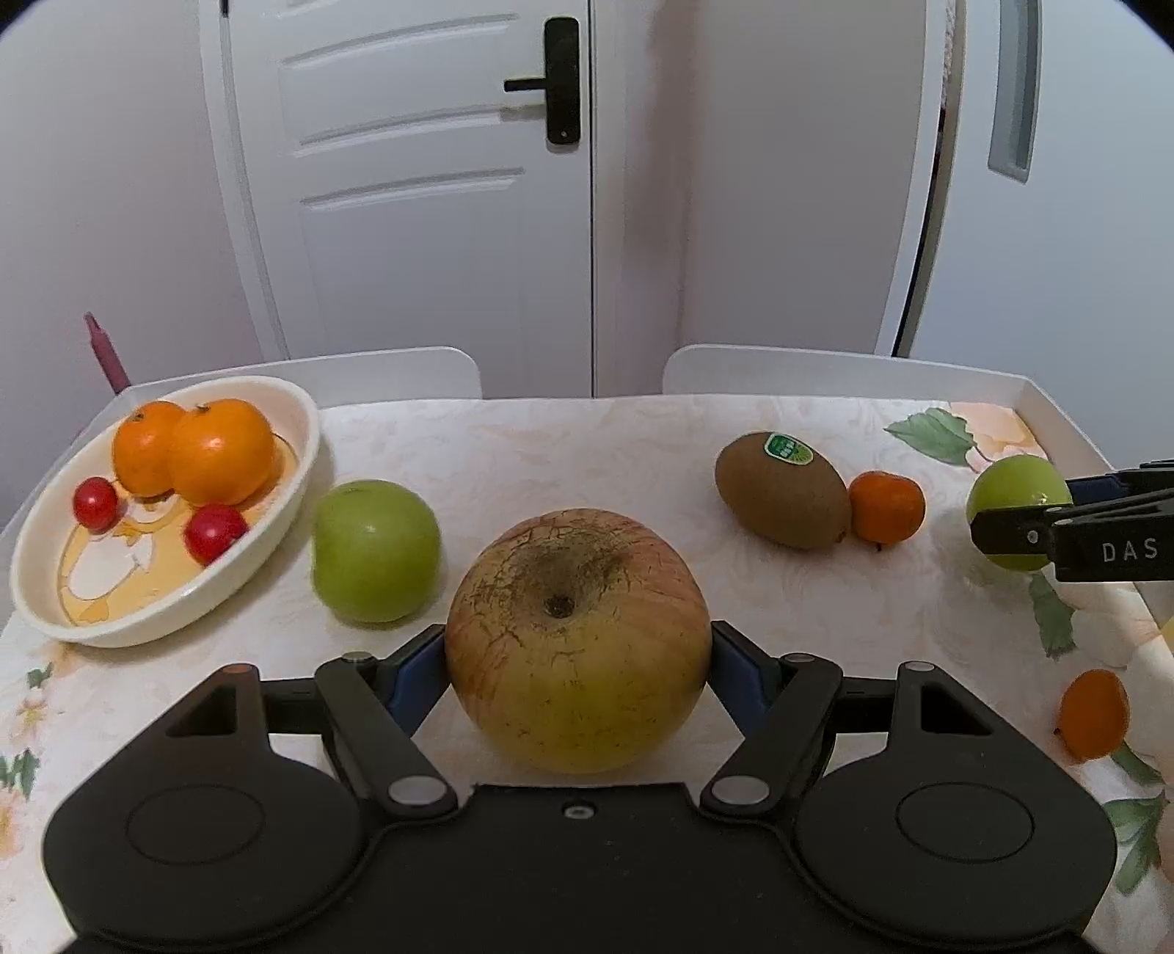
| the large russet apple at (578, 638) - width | 6.4 cm |
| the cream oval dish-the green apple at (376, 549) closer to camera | The green apple |
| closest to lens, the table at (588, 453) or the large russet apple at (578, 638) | The large russet apple |
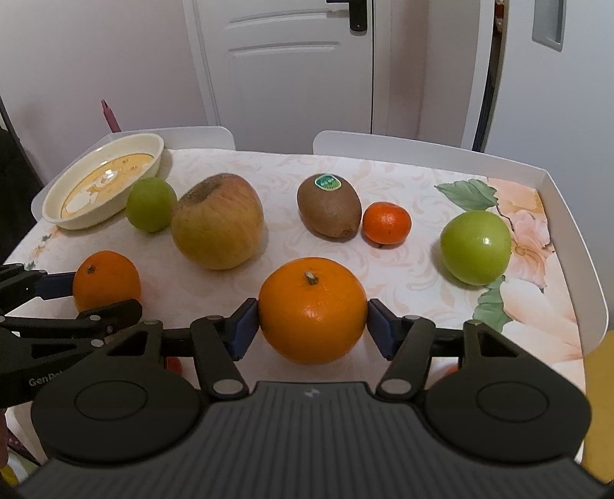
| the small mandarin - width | 3.8 cm |
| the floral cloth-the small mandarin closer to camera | The small mandarin |
